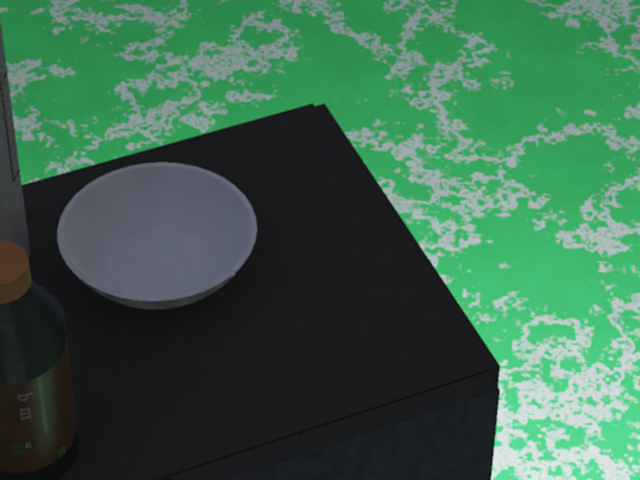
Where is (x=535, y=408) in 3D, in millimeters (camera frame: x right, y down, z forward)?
(192, 150, 1877)

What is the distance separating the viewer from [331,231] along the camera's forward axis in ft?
4.002

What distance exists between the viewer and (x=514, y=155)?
2117mm

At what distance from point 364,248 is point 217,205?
0.088m

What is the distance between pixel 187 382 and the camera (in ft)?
3.726

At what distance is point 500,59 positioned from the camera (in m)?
2.226

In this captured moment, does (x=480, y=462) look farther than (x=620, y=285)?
No

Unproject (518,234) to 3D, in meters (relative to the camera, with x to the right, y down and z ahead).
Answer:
(0.192, -0.005, 2.036)

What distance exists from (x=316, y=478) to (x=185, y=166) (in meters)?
0.207

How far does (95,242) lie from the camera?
119.7 cm

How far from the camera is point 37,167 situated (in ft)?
6.892

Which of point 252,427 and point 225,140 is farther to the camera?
point 225,140

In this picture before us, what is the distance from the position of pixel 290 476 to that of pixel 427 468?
0.088 meters

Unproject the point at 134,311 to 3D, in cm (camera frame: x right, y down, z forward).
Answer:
(-10.3, 4.0, 117.3)

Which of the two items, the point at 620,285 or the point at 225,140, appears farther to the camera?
the point at 620,285

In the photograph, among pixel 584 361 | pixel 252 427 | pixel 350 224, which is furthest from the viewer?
pixel 584 361

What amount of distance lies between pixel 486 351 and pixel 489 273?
849 millimetres

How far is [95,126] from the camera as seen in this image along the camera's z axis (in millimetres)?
2145

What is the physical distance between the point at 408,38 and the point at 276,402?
1.170 meters

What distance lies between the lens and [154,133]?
2138 millimetres

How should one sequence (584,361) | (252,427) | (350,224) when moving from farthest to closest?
(584,361), (350,224), (252,427)

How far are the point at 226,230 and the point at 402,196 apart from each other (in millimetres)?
885

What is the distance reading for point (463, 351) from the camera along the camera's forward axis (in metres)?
1.153
